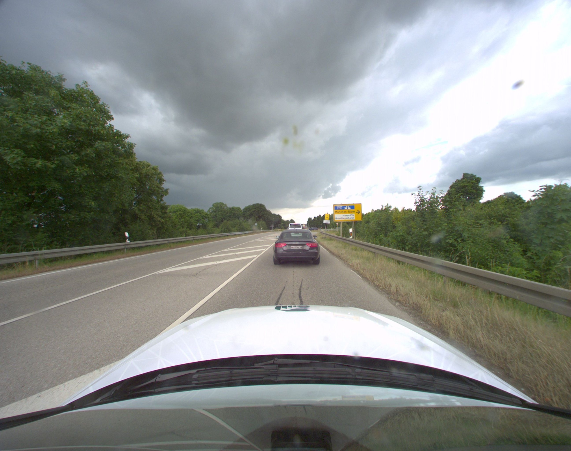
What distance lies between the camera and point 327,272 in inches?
274

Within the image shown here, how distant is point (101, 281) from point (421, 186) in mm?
11968

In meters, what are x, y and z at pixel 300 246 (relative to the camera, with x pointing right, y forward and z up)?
(0.40, 7.59, -0.79)

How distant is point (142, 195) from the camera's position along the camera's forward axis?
2083 centimetres

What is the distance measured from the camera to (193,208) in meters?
76.7

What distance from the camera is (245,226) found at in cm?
4820

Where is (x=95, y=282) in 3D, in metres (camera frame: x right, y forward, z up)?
(-5.44, 5.99, -1.62)

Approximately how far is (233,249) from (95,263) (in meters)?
6.88

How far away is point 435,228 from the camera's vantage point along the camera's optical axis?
787 centimetres

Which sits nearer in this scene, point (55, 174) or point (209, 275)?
point (209, 275)

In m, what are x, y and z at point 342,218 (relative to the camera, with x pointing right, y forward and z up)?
(4.56, 18.34, 0.49)

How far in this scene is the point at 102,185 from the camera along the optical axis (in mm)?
11223

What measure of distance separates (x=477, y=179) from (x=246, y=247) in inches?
1012

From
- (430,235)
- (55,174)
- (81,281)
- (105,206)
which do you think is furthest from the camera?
(105,206)

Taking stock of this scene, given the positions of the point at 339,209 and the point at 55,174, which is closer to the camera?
the point at 55,174

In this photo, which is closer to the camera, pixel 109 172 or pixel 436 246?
pixel 436 246

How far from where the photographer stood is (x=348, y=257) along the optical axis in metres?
9.15

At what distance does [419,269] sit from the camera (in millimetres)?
5406

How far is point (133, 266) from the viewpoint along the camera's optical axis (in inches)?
332

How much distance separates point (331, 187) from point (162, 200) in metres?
17.6

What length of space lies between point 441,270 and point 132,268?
9.77 metres

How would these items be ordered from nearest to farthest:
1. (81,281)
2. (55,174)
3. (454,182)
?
(81,281) < (55,174) < (454,182)

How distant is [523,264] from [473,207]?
1893cm
